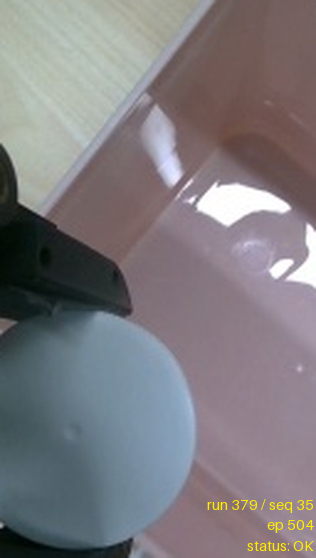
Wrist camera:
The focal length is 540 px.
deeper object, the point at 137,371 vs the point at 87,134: the point at 87,134
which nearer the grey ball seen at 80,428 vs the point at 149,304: the grey ball seen at 80,428
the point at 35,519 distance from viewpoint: 82 mm
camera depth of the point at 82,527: 82 mm
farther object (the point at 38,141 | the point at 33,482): the point at 38,141
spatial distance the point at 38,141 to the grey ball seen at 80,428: 224 mm
